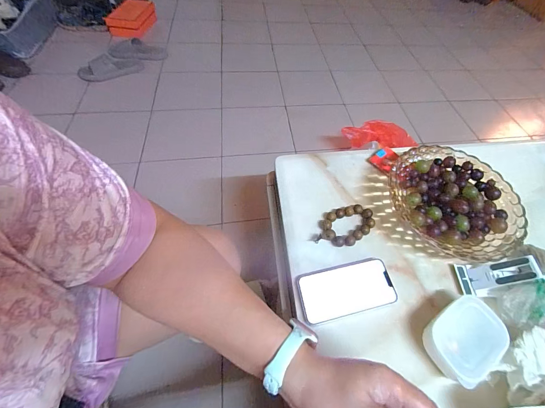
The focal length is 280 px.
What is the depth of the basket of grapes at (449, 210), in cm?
53.4
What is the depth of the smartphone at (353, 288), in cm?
44.1
